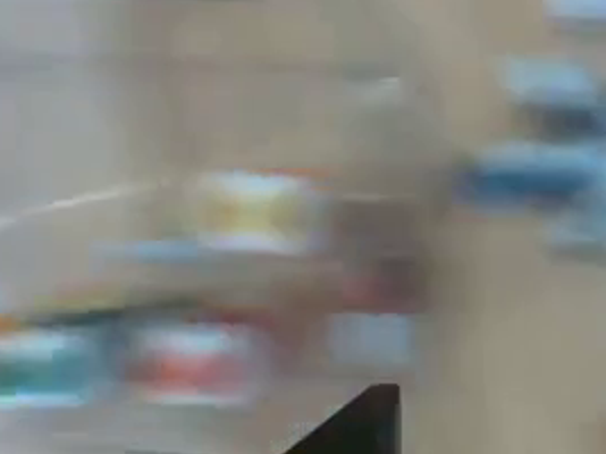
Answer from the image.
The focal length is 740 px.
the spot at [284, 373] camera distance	36.2 cm
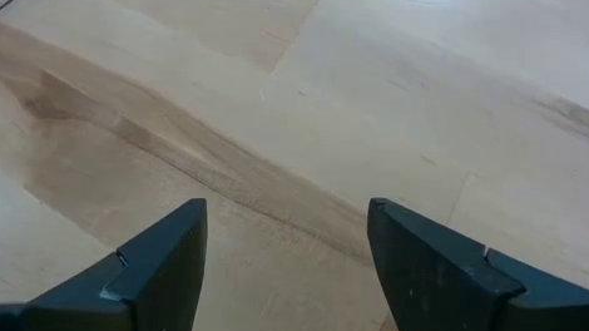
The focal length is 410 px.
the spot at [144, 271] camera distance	6.6 cm
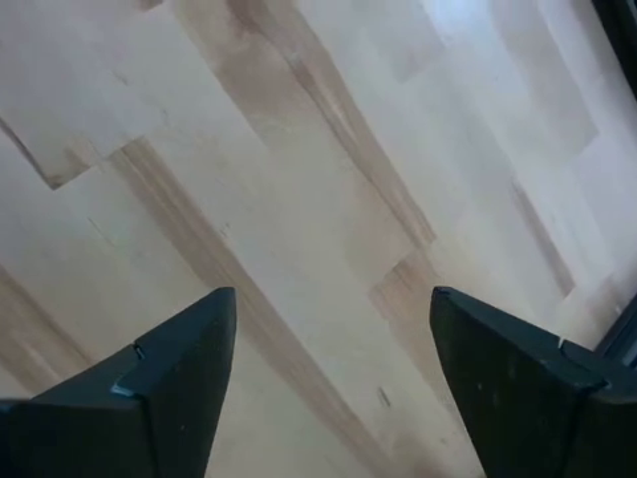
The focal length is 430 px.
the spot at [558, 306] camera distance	29.4 cm
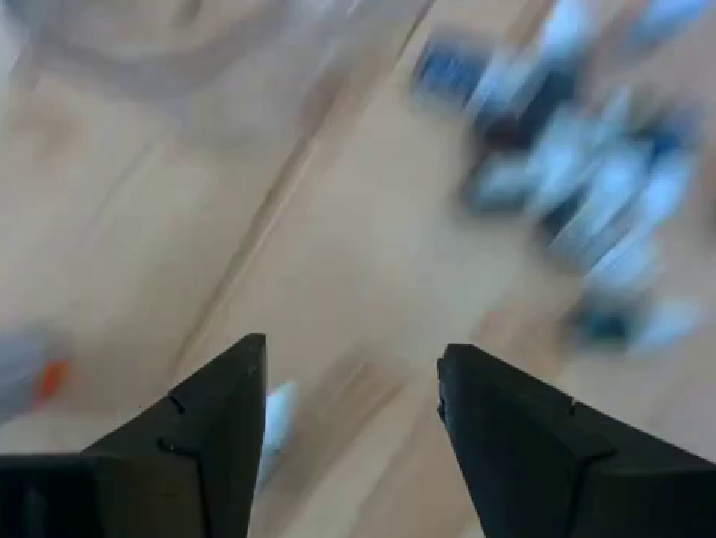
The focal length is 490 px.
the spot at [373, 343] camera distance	20.8 cm
